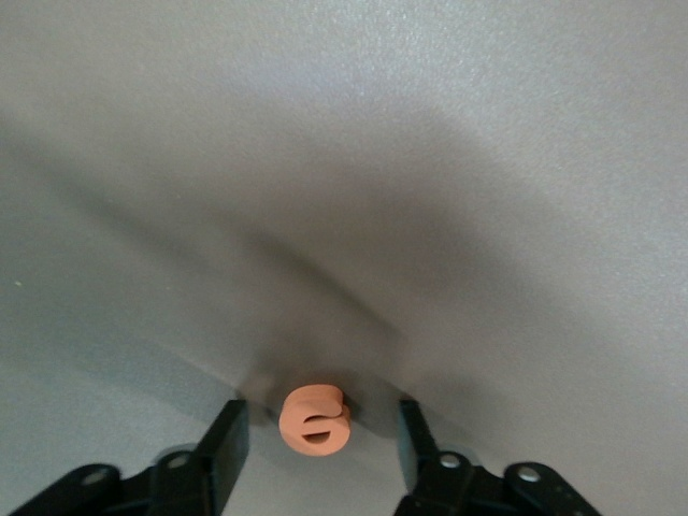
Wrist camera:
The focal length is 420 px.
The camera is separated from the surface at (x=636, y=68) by 4.3 inches.
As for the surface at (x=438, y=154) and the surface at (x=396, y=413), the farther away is the surface at (x=396, y=413).
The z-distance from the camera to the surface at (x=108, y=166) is 5.0 inches.
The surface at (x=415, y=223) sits 5.0 inches from the camera.
